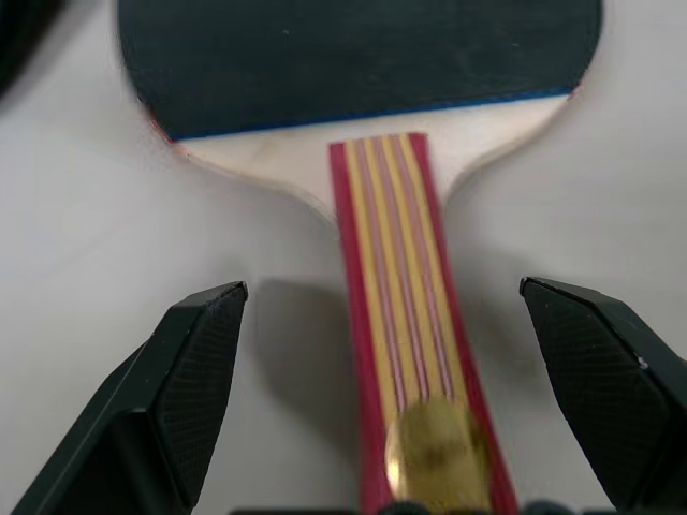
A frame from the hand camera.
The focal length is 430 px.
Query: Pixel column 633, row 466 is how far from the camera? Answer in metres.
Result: 0.065 metres
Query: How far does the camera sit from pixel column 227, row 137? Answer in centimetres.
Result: 12.6 centimetres
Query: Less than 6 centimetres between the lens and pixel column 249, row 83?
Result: no
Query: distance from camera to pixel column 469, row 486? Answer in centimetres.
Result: 7.7 centimetres
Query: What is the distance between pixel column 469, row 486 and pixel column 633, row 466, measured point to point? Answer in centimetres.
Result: 2.7 centimetres
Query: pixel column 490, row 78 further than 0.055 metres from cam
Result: yes
